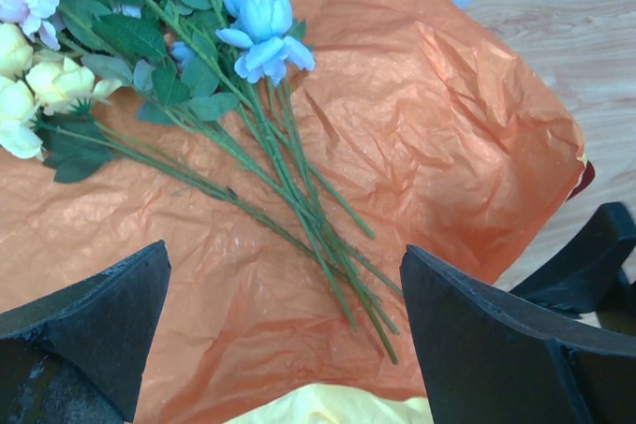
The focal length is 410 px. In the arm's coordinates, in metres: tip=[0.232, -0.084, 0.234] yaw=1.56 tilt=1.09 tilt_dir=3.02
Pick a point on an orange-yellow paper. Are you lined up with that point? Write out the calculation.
Orange-yellow paper: pixel (445, 143)
Going straight down, the gripper lands at: (232, 266)
Offset right in the picture ≈ 0.215 m
Offset up in the picture ≈ 0.130 m
Picture right, in the arm's axes = (cos(yaw), sin(yaw)) = (cos(1.56), sin(1.56)) = (0.011, 1.000)
Picture up, in the arm's axes = (-sin(yaw), cos(yaw)) = (-1.000, 0.011)
Move = offset right × picture right + offset up × picture up = 0.215 × (0.011, 1.000) + 0.130 × (-1.000, 0.011) = (-0.128, 0.216) m
Target = tip + move = (0.232, -0.084) + (-0.128, 0.216) = (0.104, 0.132) m
Length of the move = √((-0.128)² + 0.216²) = 0.251 m
Lined up (within 0.02 m)? 0.251 ≥ 0.02, so no
